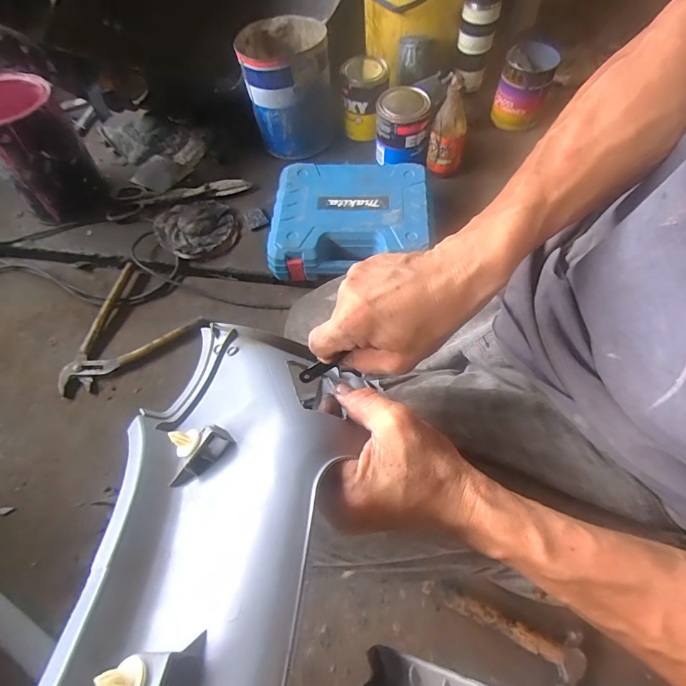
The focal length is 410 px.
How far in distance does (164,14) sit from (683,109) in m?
1.271

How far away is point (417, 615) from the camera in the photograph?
501mm

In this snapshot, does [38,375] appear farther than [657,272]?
Yes

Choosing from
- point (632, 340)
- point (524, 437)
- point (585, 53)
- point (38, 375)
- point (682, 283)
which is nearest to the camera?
point (682, 283)

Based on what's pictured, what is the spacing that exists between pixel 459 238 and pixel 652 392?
0.504 feet

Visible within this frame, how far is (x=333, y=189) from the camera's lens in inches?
29.40

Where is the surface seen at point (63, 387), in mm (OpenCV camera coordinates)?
(-445, 71, 654)

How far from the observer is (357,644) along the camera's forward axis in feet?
1.584

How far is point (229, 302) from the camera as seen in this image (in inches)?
28.80

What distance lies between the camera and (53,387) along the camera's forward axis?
66.1cm

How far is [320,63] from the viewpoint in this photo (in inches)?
30.33

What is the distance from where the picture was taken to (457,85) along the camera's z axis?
0.718 m

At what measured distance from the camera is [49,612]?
0.504 metres

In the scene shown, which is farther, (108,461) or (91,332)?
(91,332)

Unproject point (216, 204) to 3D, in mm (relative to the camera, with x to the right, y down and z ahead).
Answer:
(-255, -279, 836)

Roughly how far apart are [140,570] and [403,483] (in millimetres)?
145

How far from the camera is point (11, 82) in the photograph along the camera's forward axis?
2.402ft

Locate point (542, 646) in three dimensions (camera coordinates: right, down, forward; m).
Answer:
(0.226, 0.344, 0.454)

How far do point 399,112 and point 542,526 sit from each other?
2.500ft

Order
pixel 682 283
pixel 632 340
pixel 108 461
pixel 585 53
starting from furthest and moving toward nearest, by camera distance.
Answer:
1. pixel 585 53
2. pixel 108 461
3. pixel 632 340
4. pixel 682 283

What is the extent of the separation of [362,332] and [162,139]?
2.825ft

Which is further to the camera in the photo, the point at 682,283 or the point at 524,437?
the point at 524,437

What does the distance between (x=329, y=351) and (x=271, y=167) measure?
70.9 centimetres
